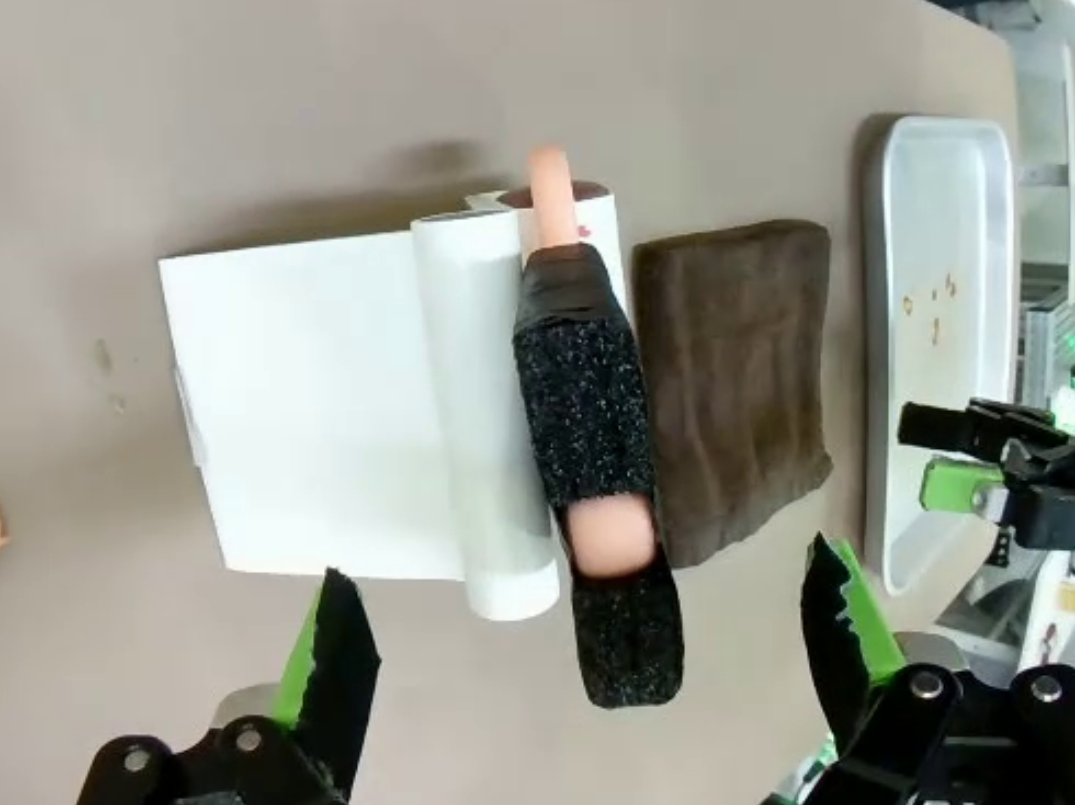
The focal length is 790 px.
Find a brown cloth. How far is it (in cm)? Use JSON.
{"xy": [729, 301], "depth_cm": 39.3}
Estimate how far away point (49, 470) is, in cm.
20.2
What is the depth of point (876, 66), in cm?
49.9
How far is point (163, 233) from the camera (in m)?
0.22
